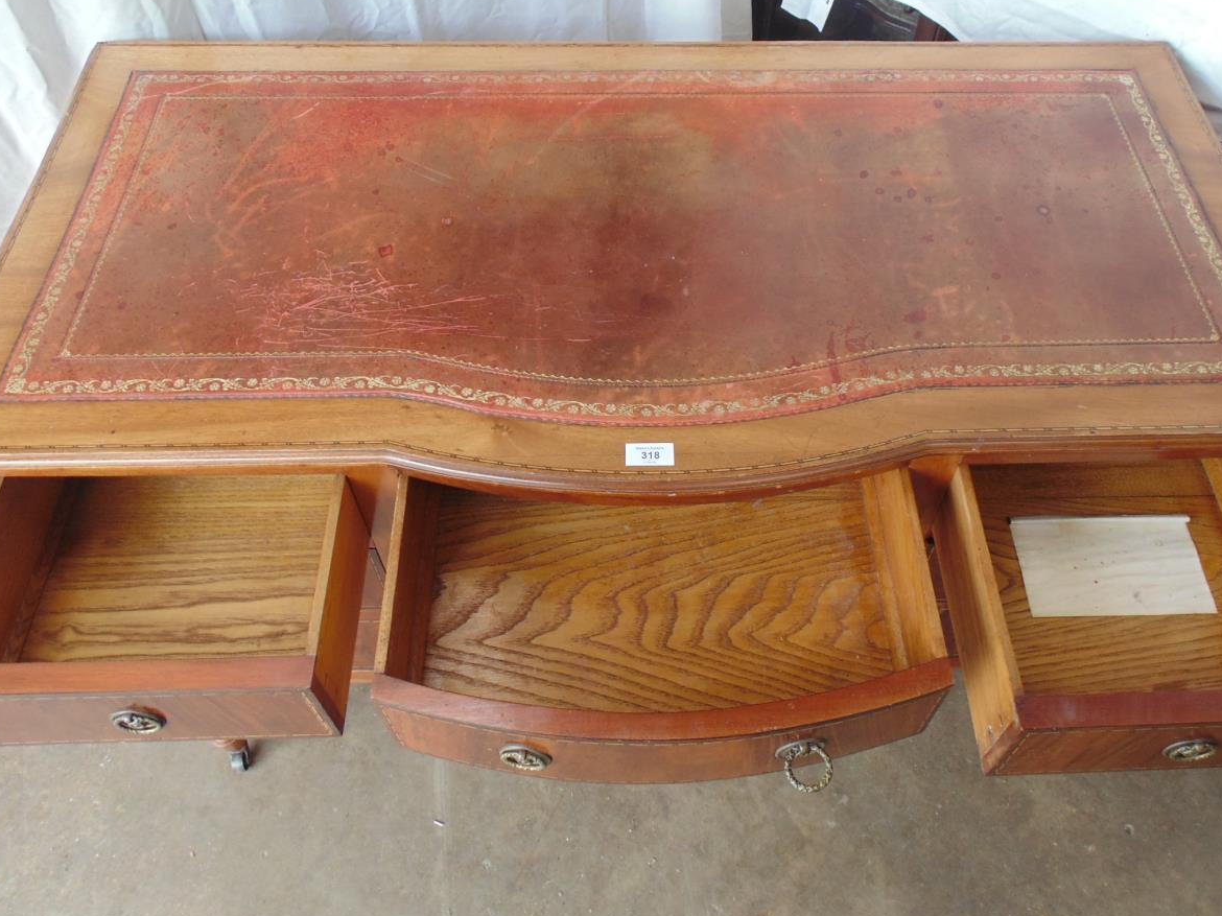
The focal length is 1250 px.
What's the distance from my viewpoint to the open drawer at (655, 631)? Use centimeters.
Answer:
Estimated at 105.0 cm.
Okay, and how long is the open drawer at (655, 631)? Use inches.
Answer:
Around 18.1 in long.
